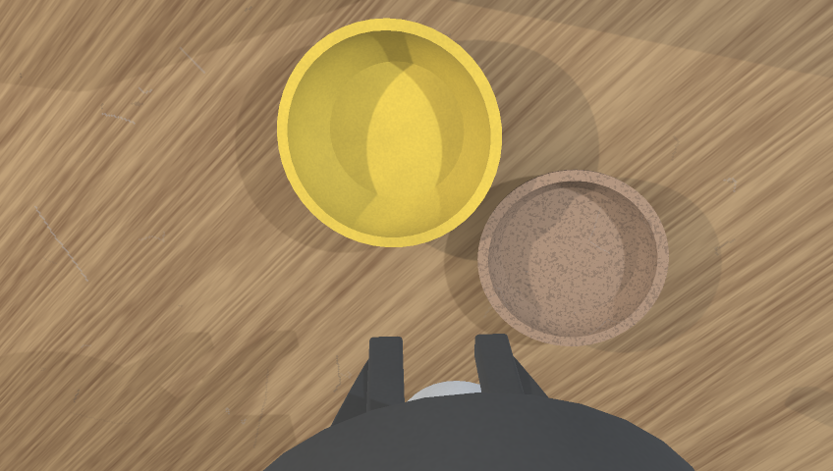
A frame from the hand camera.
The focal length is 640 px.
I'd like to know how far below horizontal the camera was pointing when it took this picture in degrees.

Roughly 71°

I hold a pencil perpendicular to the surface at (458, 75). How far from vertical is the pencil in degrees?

Roughly 58°

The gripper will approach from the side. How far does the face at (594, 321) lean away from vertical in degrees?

Roughly 29°

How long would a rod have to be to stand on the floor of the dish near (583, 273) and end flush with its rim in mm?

Roughly 9 millimeters

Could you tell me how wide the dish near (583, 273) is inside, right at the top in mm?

Roughly 53 millimeters

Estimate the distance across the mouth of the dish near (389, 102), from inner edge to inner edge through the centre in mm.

Roughly 63 millimeters

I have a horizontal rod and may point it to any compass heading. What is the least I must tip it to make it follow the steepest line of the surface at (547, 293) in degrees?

Roughly 0°

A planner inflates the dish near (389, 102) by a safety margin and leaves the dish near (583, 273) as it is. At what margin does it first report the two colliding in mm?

Roughly 8 millimeters

